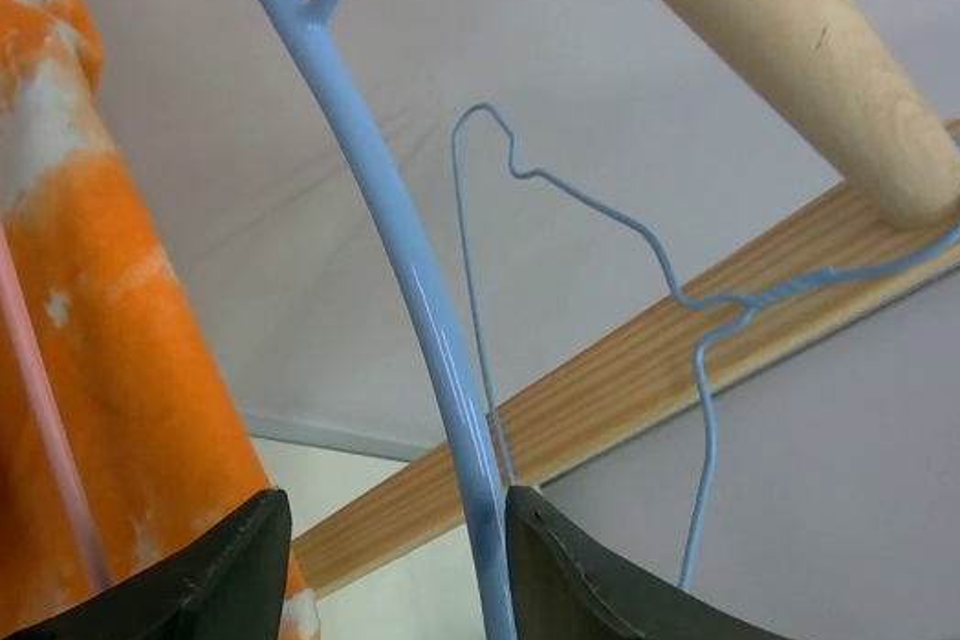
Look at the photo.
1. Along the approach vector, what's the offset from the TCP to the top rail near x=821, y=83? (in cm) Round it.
Something like 11 cm.
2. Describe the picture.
Seen from below between two dark gripper fingers, blue hangers are near a wooden rod and a wooden board, with an orange and white patterned cloth and a pink bar on the left.
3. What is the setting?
It looks like an indoor clothes-hanging area with plain pale walls or ceiling behind it.
